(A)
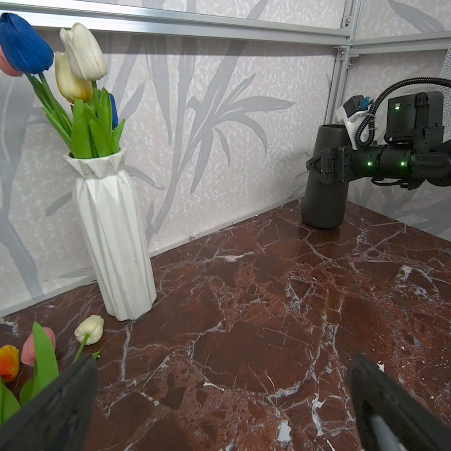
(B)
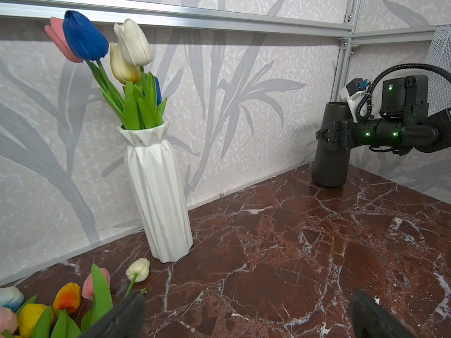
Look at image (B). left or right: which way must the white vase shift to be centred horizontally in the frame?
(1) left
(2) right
(2) right

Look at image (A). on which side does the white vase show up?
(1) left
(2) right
(1) left

